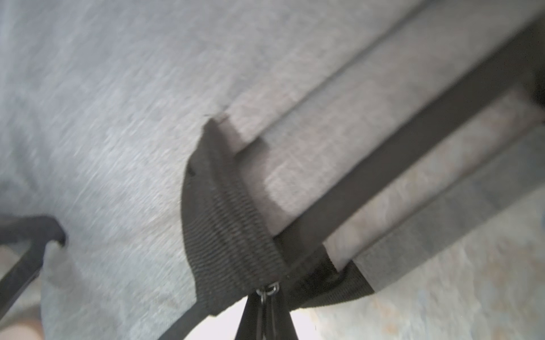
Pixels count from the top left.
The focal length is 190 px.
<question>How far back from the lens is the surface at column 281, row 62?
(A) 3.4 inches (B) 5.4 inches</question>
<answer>(A) 3.4 inches</answer>
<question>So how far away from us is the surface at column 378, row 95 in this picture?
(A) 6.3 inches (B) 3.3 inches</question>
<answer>(B) 3.3 inches</answer>
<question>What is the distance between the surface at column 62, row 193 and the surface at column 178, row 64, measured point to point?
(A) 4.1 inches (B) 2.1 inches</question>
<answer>(A) 4.1 inches</answer>
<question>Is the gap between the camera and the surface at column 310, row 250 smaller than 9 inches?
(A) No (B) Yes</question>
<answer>(B) Yes</answer>
